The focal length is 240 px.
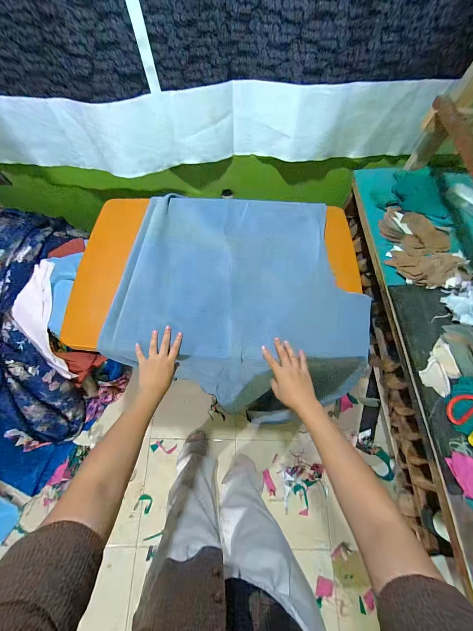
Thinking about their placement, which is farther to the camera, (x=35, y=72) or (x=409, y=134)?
(x=409, y=134)

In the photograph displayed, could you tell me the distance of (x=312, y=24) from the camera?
1.969 ft

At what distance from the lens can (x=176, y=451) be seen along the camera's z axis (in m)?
1.109

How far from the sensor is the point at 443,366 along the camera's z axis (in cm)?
64.1

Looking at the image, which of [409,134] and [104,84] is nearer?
[104,84]

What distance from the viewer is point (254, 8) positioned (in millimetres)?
583

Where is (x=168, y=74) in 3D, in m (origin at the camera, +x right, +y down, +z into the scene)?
(-0.189, -0.666, 0.667)

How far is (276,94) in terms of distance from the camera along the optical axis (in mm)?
758

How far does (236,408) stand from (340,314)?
756mm

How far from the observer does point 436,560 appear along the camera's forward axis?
67.9 cm

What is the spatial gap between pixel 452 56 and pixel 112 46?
2.911 feet

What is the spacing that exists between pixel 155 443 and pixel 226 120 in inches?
52.23

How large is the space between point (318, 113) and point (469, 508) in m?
1.151

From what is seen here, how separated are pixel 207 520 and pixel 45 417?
0.790m

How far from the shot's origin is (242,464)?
108.4 cm

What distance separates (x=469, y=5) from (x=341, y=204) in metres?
0.567

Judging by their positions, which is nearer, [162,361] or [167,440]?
[162,361]

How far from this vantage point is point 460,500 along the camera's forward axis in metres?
0.540

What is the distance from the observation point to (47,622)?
0.176 metres

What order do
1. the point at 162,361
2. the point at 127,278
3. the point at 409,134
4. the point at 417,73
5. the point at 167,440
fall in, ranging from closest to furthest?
the point at 162,361, the point at 127,278, the point at 417,73, the point at 409,134, the point at 167,440

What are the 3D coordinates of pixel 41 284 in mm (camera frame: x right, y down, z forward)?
(-600, -95, 744)

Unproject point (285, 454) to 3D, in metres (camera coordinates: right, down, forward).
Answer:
(0.222, 0.633, 1.097)

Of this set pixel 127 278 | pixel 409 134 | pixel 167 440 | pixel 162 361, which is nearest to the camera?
pixel 162 361
